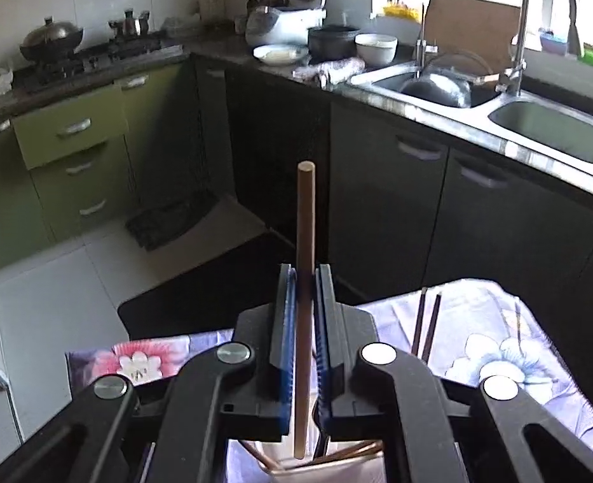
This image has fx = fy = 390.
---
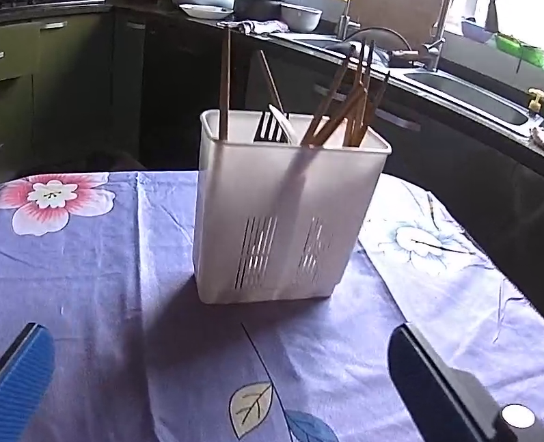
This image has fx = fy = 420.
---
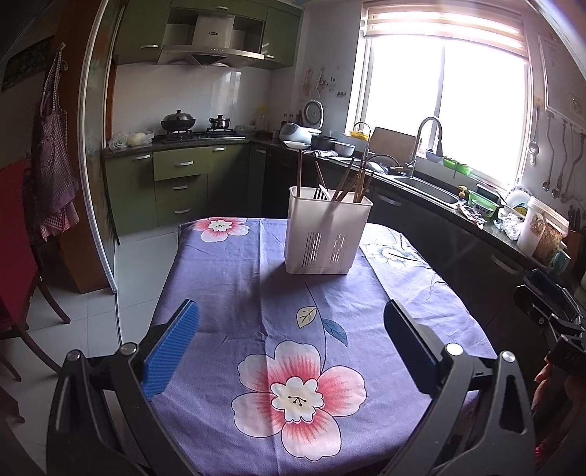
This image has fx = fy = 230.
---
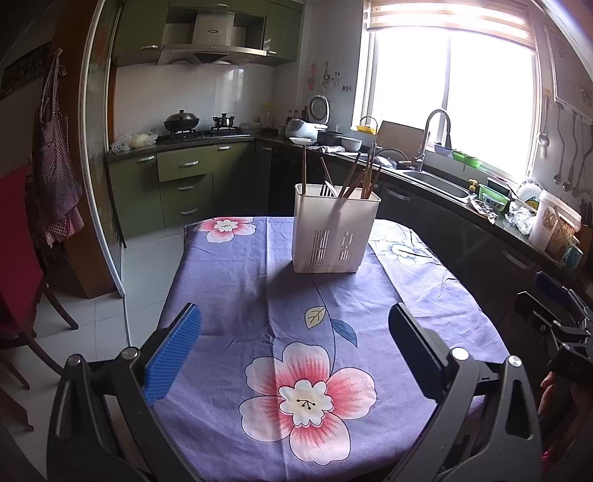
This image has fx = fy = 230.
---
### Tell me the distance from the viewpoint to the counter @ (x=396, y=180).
947 millimeters

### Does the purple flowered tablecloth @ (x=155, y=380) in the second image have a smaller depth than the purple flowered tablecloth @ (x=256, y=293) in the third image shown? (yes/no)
yes

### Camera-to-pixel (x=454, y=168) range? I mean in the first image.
857 millimeters

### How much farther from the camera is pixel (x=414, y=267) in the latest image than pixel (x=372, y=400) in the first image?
405 millimeters

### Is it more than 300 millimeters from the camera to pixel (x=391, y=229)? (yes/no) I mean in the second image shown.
yes

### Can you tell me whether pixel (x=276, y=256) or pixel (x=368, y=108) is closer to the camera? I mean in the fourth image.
pixel (x=276, y=256)

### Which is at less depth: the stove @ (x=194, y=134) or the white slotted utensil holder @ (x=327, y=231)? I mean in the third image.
the white slotted utensil holder

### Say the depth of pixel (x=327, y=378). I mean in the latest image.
254 millimeters

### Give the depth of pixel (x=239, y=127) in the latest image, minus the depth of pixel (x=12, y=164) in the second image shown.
556 millimeters

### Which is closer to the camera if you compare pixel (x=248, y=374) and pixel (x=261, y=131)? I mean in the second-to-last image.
pixel (x=248, y=374)

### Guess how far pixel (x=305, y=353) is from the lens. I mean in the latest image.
287 millimeters

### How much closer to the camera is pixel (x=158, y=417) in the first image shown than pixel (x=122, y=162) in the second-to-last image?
1191 millimeters

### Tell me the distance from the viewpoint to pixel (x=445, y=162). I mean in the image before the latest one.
1147 millimeters

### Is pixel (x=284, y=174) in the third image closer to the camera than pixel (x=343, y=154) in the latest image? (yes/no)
no

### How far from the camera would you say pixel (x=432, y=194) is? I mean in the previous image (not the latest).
1142 millimeters

